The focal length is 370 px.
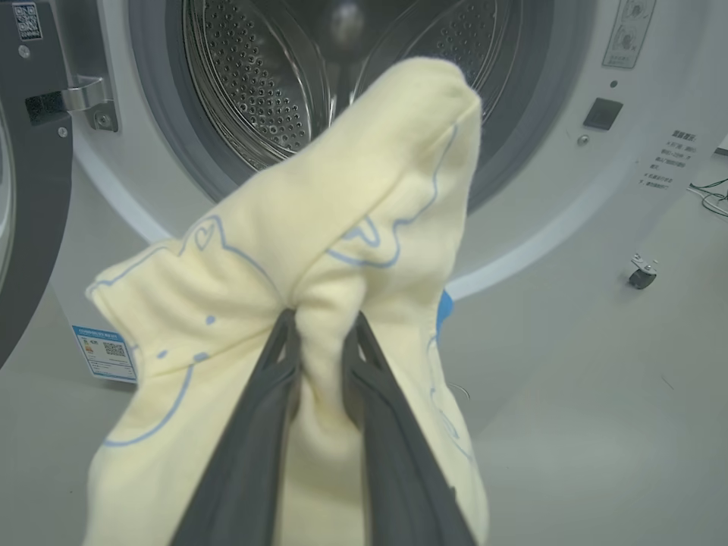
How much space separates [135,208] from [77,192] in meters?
0.05

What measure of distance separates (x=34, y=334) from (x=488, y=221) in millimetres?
667

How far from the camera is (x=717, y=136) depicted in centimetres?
28.8

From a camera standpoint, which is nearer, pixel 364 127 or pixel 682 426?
pixel 364 127

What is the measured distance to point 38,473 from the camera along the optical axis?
0.39 metres

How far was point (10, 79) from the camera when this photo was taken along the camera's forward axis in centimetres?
18.2

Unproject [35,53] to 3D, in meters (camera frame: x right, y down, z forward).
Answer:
(-0.200, -0.135, 0.195)

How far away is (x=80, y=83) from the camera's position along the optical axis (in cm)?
23.7

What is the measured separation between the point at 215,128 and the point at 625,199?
34.0 centimetres

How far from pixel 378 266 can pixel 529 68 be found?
251 millimetres

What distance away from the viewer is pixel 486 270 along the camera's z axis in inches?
14.69

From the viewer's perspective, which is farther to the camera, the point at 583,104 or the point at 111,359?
the point at 111,359

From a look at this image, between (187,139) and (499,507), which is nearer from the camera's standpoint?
(187,139)

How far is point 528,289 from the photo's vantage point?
37.8 cm

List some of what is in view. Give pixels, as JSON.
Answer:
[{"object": "open steel drum", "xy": [262, 75]}]

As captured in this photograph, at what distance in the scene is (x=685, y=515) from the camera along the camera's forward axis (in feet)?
1.82

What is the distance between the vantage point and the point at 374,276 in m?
0.10

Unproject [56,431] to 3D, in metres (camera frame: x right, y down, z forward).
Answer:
(-0.393, 0.206, 0.429)
